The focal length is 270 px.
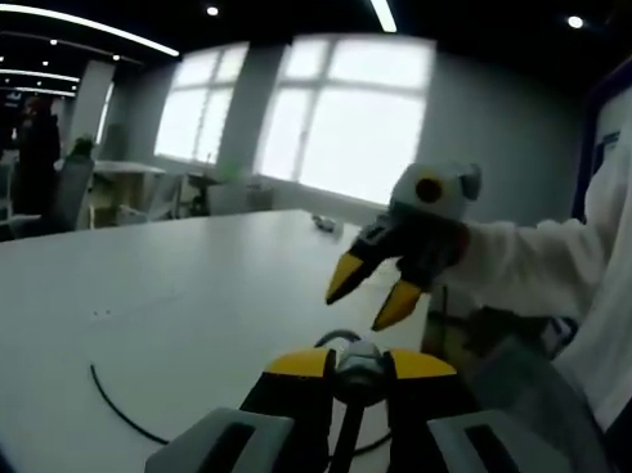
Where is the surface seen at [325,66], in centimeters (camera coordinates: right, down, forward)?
(3.5, -179.3, 248.2)

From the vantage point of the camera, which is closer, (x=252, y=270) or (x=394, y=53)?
(x=252, y=270)

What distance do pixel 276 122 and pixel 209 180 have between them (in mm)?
1011

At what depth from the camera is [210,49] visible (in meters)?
3.096

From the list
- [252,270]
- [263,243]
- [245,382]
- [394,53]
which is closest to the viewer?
[245,382]

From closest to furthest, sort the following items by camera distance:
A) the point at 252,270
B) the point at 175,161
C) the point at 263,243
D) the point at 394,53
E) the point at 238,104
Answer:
1. the point at 252,270
2. the point at 263,243
3. the point at 394,53
4. the point at 238,104
5. the point at 175,161

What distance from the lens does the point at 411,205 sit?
253mm

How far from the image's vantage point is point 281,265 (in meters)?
0.995

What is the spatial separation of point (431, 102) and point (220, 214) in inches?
78.02

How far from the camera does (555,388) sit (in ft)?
0.509

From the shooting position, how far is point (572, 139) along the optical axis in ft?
4.934

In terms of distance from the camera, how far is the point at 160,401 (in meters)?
0.308

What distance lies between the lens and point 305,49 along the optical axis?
8.363 ft

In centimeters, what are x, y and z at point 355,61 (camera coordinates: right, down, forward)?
(34.4, -177.8, 233.2)

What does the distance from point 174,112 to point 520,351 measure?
4596mm

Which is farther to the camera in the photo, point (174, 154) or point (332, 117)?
point (174, 154)

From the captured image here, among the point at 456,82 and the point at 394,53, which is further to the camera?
the point at 394,53

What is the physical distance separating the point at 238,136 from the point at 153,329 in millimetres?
2977

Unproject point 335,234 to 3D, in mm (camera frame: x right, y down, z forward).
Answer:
(120, -12, 1701)

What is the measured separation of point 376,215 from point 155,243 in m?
2.002

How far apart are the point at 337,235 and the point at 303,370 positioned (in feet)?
5.238

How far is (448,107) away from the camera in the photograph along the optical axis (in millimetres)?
2010

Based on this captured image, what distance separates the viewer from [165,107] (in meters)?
3.606
